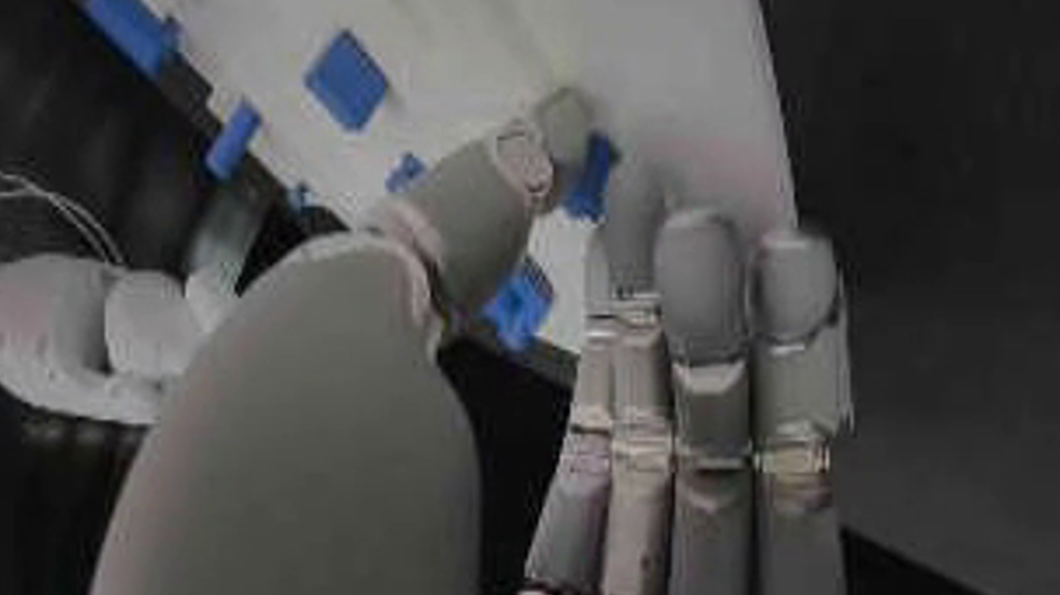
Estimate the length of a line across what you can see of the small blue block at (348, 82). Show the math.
Physical span ≈ 2.0 cm
Edges: (322, 56), (372, 106)
Span in pixels = √((372 − 322)² + (106 − 56)²) = 71 px
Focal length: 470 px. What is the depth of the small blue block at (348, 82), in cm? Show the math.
Depth = focal length × physical span ÷ span in pixels = 470 × 2.0 ÷ 71 = 13.2 cm
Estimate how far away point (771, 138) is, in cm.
8.5
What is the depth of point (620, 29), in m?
0.087
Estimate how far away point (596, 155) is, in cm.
11.4
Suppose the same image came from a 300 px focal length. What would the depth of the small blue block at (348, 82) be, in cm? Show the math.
Depth = focal length × physical span ÷ span in pixels = 300 × 2.0 ÷ 71 = 8.5 cm
